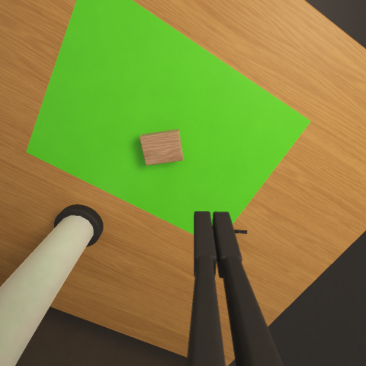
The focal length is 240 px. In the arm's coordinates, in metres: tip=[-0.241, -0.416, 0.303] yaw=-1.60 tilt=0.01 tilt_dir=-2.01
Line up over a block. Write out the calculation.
Block: at (162, 147)
Going straight down, the gripper lands at: (195, 120)
Error right in the image ≈ -0.057 m
Error up in the image ≈ -0.043 m
Image right, in the arm's axes = (cos(yaw), sin(yaw)) = (cos(-1.60), sin(-1.60)) = (-0.029, -1.000)
Image up, in the arm's axes = (-sin(yaw), cos(yaw)) = (1.000, -0.029)
Move = error right × image right + error up × image up = -0.057 × (-0.029, -1.000) + (-0.043) × (1.000, -0.029) = (-0.041, 0.058) m
New position = tip + move = (-0.241, -0.416) + (-0.041, 0.058) = (-0.282, -0.358) m
Length of the move = √((-0.041)² + 0.058²) = 0.071 m
Already lined up (within 0.02 m)? 0.071 ≥ 0.02, so no
